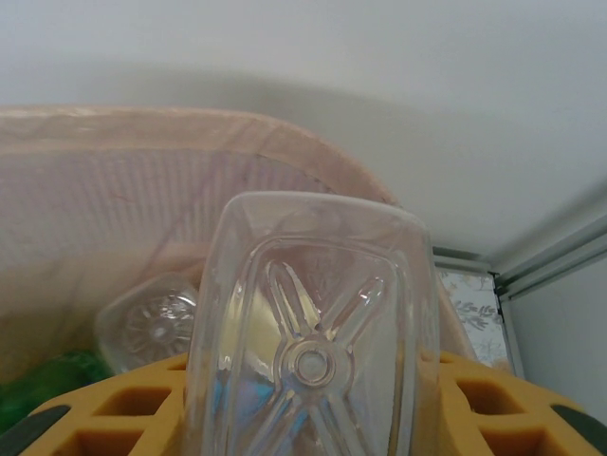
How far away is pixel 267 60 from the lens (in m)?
0.298

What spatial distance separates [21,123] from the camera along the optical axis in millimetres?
140

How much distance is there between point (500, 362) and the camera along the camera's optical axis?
460 millimetres

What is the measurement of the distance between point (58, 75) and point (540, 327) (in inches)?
25.77

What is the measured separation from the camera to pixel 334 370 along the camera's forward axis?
0.223 feet

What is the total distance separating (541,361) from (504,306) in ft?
0.315

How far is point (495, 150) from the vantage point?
36.4 cm

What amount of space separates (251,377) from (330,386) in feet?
0.047

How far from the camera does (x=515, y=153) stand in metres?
0.365

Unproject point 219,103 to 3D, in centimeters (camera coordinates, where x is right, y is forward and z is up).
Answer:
(-7.8, 34.2, 11.4)

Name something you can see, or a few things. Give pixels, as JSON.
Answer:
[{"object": "clear square-based bottle", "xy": [308, 323]}]

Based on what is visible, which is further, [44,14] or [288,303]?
[44,14]

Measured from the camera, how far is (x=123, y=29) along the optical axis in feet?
0.933

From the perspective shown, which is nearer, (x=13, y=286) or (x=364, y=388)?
(x=364, y=388)

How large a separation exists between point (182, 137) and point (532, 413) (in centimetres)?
15.5

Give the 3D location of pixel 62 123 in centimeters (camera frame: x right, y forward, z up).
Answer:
(-9.5, 14.4, 4.0)

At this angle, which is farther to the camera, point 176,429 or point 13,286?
point 13,286

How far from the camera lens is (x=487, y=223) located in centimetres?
47.5
